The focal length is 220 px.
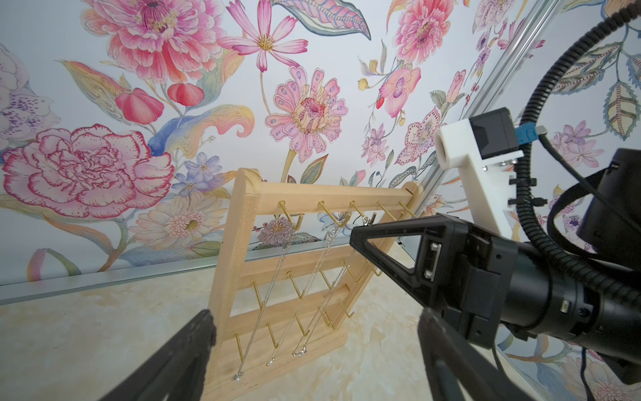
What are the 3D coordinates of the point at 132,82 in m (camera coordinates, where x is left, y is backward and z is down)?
(0.205, -0.249, -0.117)

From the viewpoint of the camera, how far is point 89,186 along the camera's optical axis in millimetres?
283

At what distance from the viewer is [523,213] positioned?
0.516 feet

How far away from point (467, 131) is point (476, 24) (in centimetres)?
46.8

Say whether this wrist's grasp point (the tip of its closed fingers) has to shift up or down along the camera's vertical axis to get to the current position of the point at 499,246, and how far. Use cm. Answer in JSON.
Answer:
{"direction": "up", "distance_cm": 2.3}

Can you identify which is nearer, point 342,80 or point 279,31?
point 279,31

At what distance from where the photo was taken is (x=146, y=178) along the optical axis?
1.012ft

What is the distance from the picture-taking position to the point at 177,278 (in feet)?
1.212

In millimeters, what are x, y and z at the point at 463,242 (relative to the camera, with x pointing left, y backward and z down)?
(-101, -154, 30)

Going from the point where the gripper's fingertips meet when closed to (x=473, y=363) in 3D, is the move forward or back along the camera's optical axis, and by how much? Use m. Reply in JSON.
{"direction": "back", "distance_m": 0.030}

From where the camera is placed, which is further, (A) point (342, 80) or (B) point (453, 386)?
(A) point (342, 80)

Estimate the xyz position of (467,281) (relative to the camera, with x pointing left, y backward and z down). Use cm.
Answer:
(-9.1, -13.6, 4.9)

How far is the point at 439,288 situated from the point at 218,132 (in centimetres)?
31.4

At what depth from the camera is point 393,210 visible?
0.276 meters

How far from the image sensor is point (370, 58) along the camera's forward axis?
0.377 meters

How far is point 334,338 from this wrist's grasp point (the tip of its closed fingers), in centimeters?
34.1

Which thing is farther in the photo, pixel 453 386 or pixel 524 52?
pixel 524 52

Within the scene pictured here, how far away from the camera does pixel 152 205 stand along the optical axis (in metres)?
0.333

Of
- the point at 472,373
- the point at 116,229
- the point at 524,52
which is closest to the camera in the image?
the point at 472,373

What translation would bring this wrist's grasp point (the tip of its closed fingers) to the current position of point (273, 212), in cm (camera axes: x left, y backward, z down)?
(3.5, -8.6, -3.8)

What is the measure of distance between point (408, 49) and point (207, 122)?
1.207 ft

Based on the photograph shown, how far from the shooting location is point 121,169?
28.9cm

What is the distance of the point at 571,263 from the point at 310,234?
1.526ft

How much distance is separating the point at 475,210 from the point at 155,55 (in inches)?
13.52

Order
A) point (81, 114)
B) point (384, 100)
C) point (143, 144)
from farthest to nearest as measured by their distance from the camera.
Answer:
point (384, 100)
point (143, 144)
point (81, 114)

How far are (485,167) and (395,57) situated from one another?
0.325m

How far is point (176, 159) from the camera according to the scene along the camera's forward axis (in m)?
0.313
